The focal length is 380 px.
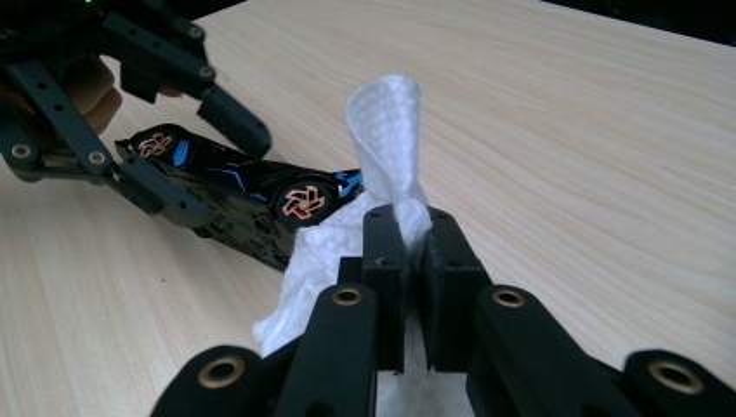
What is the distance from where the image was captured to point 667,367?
2.13 inches

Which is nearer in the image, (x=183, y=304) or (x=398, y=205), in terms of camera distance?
(x=398, y=205)

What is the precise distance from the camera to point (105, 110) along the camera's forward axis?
0.666ft

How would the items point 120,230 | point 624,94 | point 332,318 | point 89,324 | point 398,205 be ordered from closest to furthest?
point 332,318 < point 398,205 < point 89,324 < point 120,230 < point 624,94

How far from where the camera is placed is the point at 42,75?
0.151 metres

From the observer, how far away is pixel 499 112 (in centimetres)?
27.9

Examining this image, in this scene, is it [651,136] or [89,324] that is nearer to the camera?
[89,324]

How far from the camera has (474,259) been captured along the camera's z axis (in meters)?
0.076

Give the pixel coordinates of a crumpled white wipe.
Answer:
(387,131)

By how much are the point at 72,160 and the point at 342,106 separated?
0.630 ft

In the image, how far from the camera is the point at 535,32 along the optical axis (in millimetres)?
359

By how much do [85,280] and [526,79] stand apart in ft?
1.107

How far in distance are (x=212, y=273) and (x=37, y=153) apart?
95mm

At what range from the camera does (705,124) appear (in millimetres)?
249

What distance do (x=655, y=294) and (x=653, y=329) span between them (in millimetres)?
19

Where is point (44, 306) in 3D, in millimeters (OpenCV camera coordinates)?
(-176, 53, 204)

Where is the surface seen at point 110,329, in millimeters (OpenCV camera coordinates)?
(-131, 62, 191)

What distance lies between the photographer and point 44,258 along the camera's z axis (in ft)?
0.744
